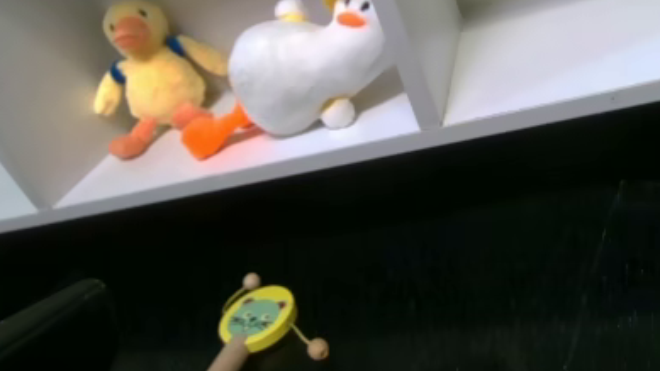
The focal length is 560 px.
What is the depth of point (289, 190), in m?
0.503
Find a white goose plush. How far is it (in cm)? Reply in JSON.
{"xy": [302, 63], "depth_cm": 34.4}
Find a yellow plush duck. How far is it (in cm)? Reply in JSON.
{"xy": [158, 78], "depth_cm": 46.0}
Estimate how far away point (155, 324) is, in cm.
40.4
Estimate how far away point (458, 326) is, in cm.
30.7
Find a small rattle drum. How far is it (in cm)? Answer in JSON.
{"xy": [260, 307], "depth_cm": 36.3}
